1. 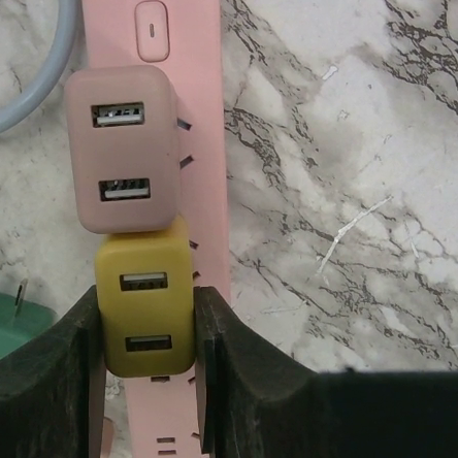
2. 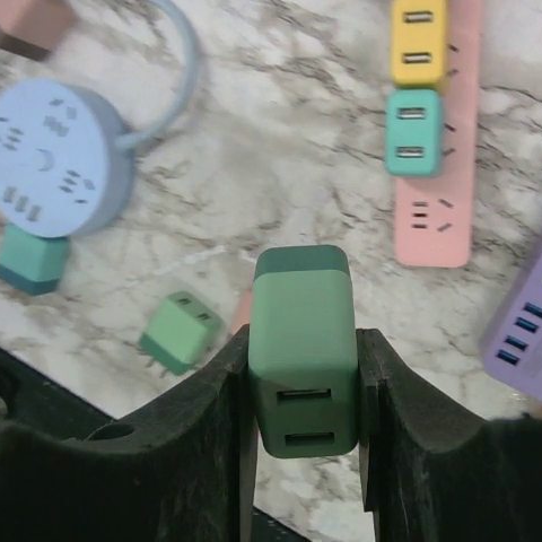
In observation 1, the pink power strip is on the left.
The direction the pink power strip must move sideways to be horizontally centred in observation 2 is left.
